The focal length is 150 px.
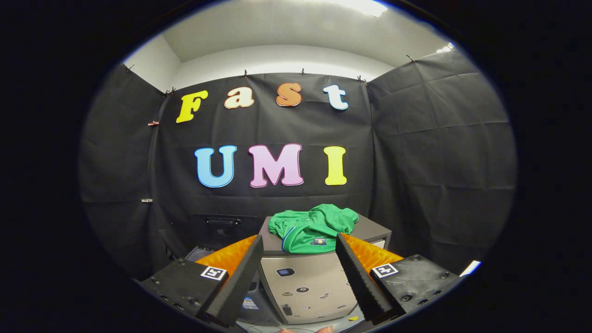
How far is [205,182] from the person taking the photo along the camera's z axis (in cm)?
90.3

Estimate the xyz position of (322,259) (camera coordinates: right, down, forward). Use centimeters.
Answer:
(5.1, 23.1, 29.6)

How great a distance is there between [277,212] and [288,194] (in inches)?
6.04

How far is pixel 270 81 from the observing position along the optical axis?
1.028 meters

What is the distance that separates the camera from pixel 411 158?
2.463ft

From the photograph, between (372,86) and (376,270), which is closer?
(376,270)

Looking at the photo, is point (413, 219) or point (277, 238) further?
point (413, 219)

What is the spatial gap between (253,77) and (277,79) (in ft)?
0.724

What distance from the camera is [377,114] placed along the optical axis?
3.443ft

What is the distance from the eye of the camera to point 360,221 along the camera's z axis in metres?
0.460

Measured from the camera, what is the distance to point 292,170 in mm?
996

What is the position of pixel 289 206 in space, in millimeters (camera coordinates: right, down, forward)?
(-71, 256, 977)

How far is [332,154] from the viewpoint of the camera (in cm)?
104.0

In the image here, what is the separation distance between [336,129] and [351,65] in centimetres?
123.2

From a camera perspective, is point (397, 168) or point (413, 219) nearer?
point (413, 219)

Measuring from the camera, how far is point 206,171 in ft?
2.983

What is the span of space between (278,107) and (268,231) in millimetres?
962

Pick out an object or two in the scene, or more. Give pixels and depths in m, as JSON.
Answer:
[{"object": "dark grey lid", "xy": [370, 230], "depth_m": 0.370}, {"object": "square black-and-white marker", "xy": [214, 273], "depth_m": 0.058}, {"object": "shirt", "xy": [312, 227], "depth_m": 0.383}, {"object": "washer", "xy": [305, 281], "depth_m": 0.297}]
